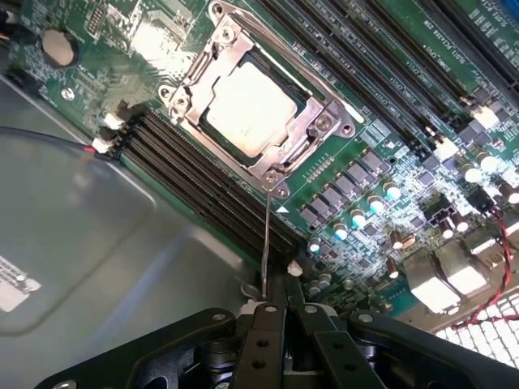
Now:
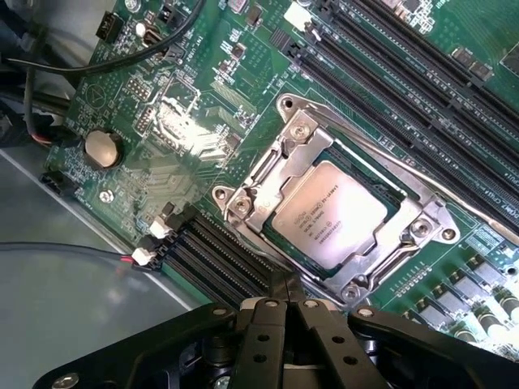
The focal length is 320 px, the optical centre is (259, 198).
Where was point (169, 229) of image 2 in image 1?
[122, 121]
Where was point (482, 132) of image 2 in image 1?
[373, 41]
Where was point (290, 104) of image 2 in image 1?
[220, 11]
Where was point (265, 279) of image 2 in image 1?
[205, 168]
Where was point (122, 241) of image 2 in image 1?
[85, 135]
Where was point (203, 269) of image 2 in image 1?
[155, 159]
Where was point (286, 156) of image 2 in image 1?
[216, 58]
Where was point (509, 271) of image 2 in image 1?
[391, 161]
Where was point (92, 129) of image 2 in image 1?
[47, 28]
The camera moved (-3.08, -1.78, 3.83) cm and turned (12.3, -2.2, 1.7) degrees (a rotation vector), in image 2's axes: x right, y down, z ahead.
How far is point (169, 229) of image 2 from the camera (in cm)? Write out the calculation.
Same point in image 1: (122, 121)
Lens distortion: small
Without the rotation = (122, 121) rotated by (-12.3, 2.2, -1.7) degrees = (139, 195)
Parallax in y = 195 - 229 = -34 px
Pixels from centre = 195 - 198 = -3 px
Depth = (focal length * move down - pixels from centre * move ahead) / parallax = (320 * (-1.78) - (-3) * 3.83) / (-34) = (-569.6 - (-11.49)) / (-34) = -558.11 / (-34) = 16.4 cm
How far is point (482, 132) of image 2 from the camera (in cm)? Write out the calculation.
Same point in image 1: (373, 41)
Lens distortion: small
Without the rotation = (373, 41) rotated by (-12.3, 2.2, -1.7) degrees = (374, 115)
Parallax in x = 374 - 482 = -108 px
Pixels from centre = 374 - 259 = 115 px
Depth = (focal length * move right - pixels from centre * move ahead) / parallax = (320 * (-3.08) - 115 * 3.83) / (-108) = (-985.6 - 440.45) / (-108) = -1426.05 / (-108) = 13.2 cm
